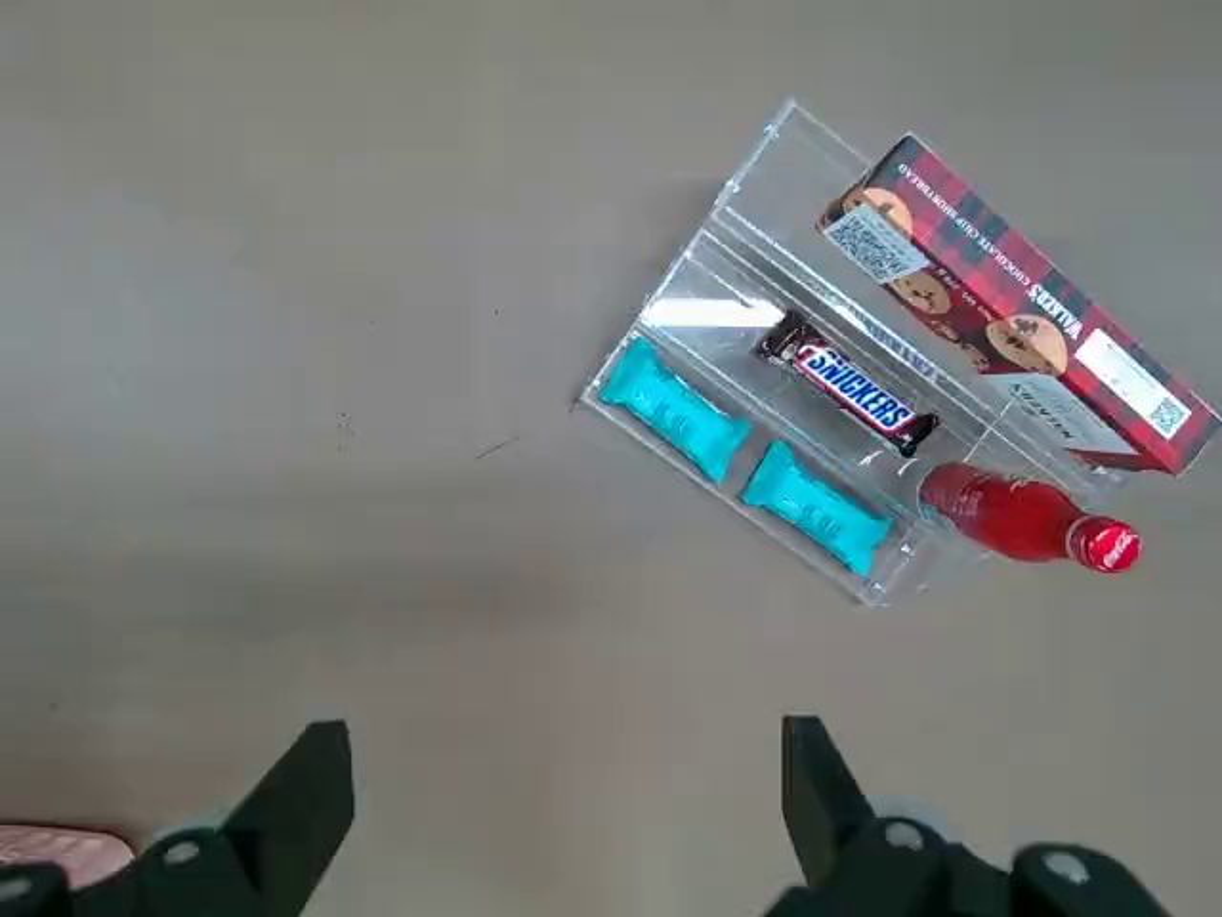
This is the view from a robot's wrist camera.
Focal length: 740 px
(1) i need the depth for the bottle
Report lengths in centimetres. Reply in plain English.
Solution: Seen from the camera, the bottle lies at a depth of 43.6 cm.
(2) To grasp the bottle, what opening width is needed (centimetres)? Reply in plain English.
Solution: The bottle is approximately 4.7 cm in width.
